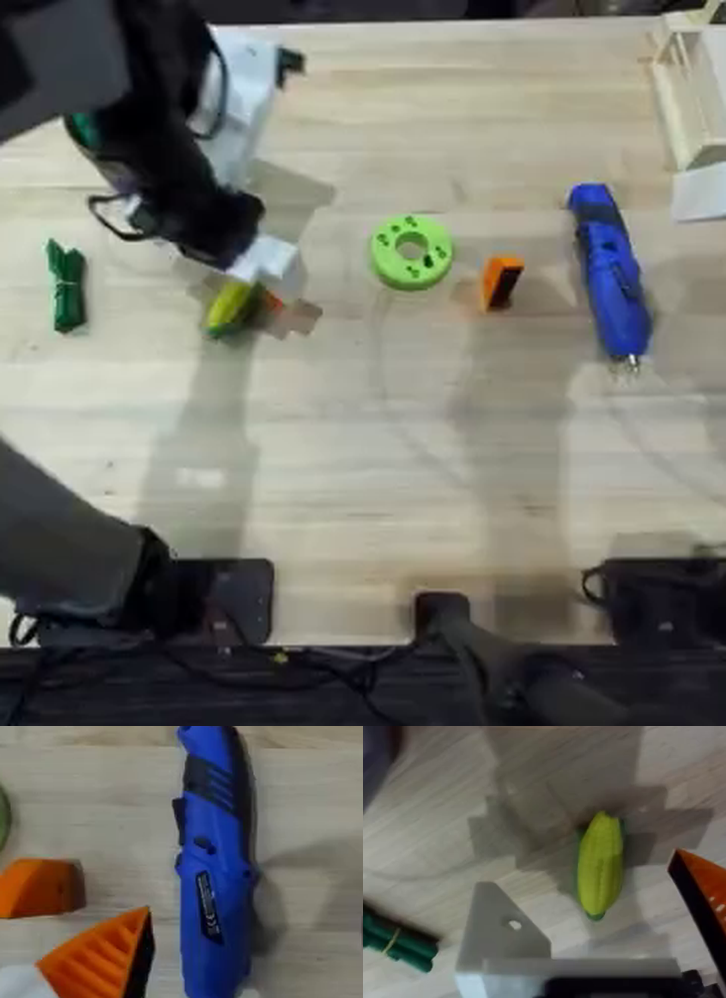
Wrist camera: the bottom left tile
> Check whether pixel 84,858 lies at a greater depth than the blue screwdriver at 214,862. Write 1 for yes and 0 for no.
1
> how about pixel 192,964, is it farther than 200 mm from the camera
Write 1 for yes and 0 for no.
1
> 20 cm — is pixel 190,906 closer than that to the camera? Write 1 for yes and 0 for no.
0
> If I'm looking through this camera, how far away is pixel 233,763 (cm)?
Around 33.8 cm.
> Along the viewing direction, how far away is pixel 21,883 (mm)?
Around 318 mm.
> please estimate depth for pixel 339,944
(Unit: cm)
Around 34.7 cm.
